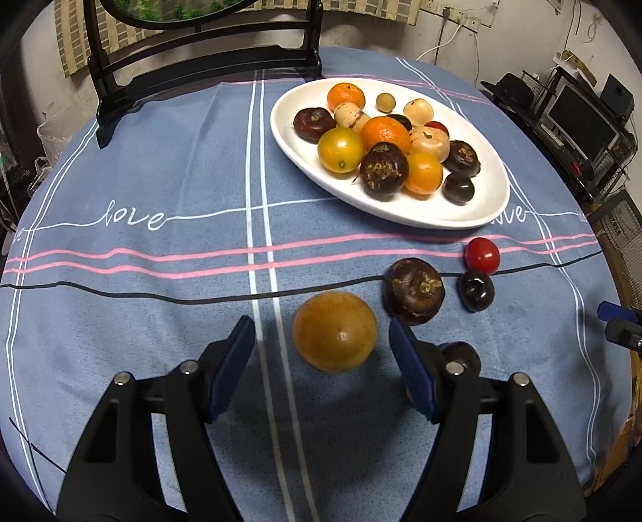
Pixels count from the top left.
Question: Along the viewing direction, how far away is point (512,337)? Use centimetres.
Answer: 14.6 cm

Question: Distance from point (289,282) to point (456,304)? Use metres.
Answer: 0.121 m

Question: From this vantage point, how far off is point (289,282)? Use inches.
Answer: 6.2 in

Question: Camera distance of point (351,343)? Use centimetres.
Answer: 11.0 cm

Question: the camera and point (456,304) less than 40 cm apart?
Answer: yes

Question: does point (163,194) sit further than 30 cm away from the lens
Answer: no

